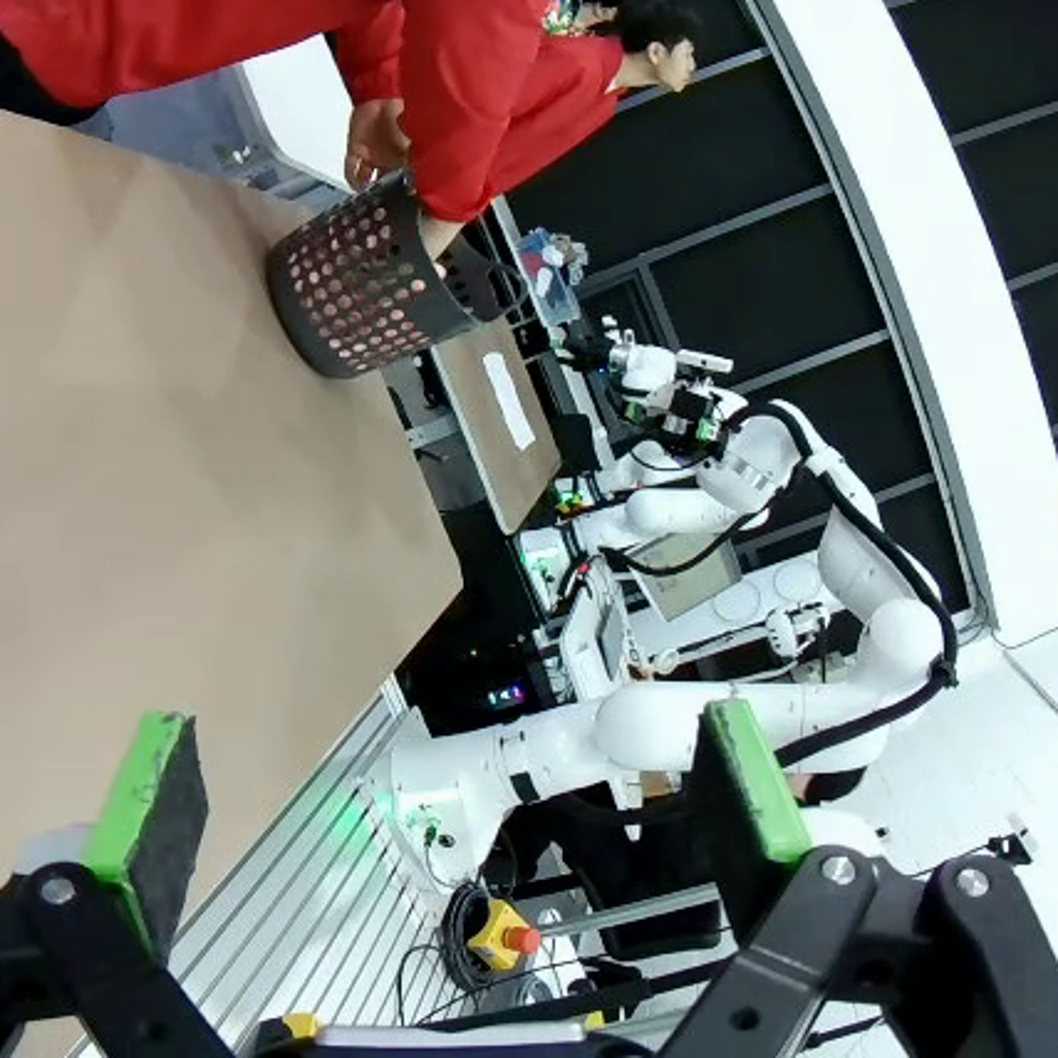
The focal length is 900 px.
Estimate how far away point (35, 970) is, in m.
0.098
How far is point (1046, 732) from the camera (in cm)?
352.1
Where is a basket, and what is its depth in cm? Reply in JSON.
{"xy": [362, 291], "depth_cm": 93.8}
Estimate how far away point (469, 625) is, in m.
2.239
